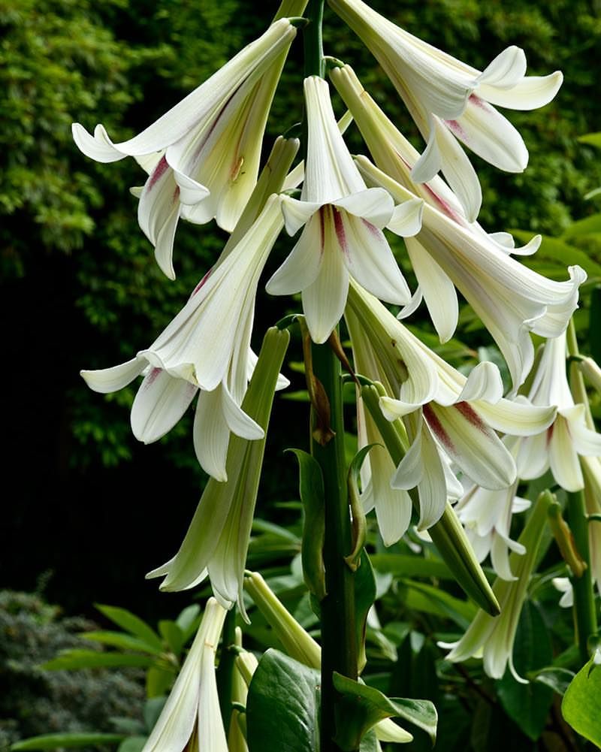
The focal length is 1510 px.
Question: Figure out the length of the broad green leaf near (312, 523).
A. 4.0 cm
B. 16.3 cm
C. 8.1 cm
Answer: C.

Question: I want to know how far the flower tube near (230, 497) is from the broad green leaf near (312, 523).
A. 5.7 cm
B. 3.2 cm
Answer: A.

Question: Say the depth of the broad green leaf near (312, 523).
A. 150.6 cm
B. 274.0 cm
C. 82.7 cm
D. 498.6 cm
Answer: C.

